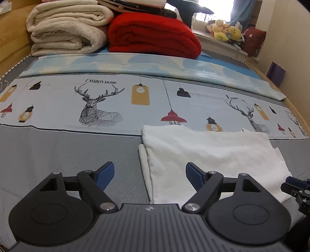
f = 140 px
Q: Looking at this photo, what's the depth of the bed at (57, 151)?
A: 28.7 centimetres from the camera.
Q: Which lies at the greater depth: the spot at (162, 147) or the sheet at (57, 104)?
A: The sheet at (57, 104) sits farther back.
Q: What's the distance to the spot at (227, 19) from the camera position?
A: Somewhere near 135.3 centimetres.
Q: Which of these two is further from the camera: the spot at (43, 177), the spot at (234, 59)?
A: The farther one is the spot at (234, 59).
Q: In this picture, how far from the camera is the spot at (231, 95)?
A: I'd say 60.6 centimetres.
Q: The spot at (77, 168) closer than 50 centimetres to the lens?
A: yes
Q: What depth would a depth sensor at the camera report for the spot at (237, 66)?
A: Estimated at 103.7 centimetres.
